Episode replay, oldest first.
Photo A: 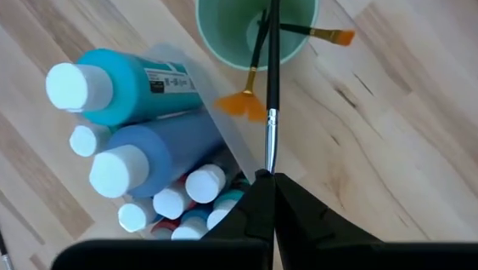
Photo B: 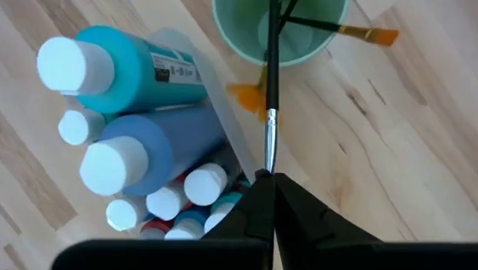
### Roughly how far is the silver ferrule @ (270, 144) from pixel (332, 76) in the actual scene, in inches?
7.1

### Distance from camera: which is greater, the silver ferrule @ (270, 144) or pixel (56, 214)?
pixel (56, 214)

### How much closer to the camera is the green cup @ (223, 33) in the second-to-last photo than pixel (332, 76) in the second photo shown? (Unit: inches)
1.6

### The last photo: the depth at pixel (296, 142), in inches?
11.1

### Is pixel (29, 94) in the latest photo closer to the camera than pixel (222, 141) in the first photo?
No.

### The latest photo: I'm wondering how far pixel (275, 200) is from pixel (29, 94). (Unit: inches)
14.7

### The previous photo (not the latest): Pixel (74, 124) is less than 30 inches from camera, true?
Yes.

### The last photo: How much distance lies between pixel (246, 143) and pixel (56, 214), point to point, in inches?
10.5

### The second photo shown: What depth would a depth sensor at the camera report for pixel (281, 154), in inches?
11.2

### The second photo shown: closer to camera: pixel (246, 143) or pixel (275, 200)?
pixel (275, 200)

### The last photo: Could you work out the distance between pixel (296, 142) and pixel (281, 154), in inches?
0.8

